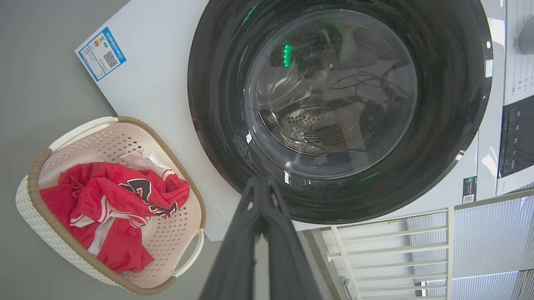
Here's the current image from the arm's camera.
Which is closest to the camera between the spot at pixel (89, 141) and the spot at pixel (138, 136)?
The spot at pixel (89, 141).
Which sits in front relative to the camera, the drum at (308, 128) or the spot at pixel (185, 251)?
The drum at (308, 128).
Need the closer of the spot at pixel (309, 134) and the spot at pixel (381, 66) to the camera.
The spot at pixel (381, 66).
What depth would a depth sensor at the camera report for the spot at pixel (128, 160)?
390 mm.
In this picture, how far from the camera is the spot at pixel (264, 113)?
388 mm.
The spot at pixel (309, 134) to the drum at (308, 128), how far?
11 mm.
